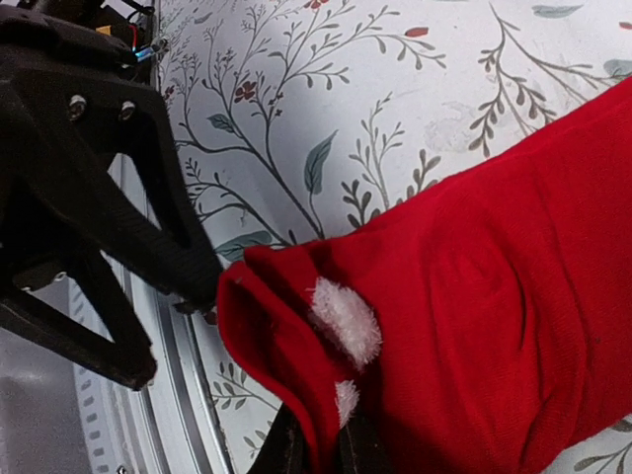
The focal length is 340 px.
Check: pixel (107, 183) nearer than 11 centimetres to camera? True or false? True
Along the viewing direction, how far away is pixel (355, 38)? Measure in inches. 5.8 inches
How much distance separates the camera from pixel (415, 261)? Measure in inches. 3.5 inches
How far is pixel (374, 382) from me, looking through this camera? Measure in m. 0.087 metres
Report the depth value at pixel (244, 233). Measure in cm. 13.9 centimetres
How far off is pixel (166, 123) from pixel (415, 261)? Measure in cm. 8.9 centimetres
